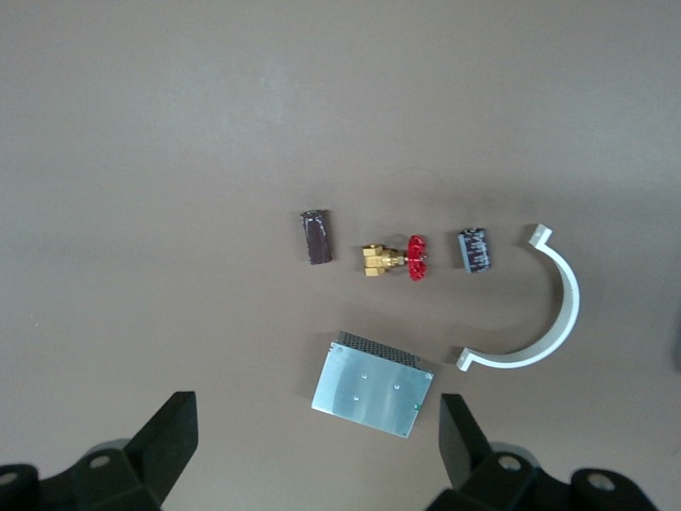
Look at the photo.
Taking the small dark electrolytic capacitor located at [474, 248] as the reference, the spot at [294, 428] is farther away by 112mm.
The z-distance from the camera to the spot at [264, 491] is 608mm.
As the crow flies, the small dark electrolytic capacitor located at [474, 248] to the spot at [605, 186] is 166mm.
The z-distance from the camera to the spot at [143, 65] is 479mm.
The spot at [379, 352] lies at roughly 510mm from the camera.
The spot at [579, 56] has a depth from the camera of 436mm.
The camera sees the spot at [364, 306] at a depth of 526mm.
The direct distance between the spot at [379, 352] and the spot at [364, 306] works out to 61mm.
